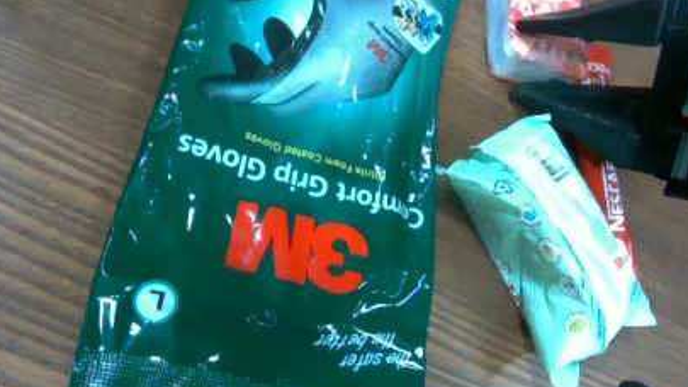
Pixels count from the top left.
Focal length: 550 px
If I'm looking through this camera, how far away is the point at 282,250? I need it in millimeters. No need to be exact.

222 mm

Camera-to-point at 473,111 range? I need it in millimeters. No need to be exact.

310 mm

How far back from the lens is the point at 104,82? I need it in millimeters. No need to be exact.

228 mm

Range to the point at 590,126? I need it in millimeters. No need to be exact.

292 mm

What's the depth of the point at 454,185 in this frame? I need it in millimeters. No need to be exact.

270 mm

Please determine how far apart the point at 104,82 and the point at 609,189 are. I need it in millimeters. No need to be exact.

258 mm

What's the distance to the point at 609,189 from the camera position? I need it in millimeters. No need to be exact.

303 mm

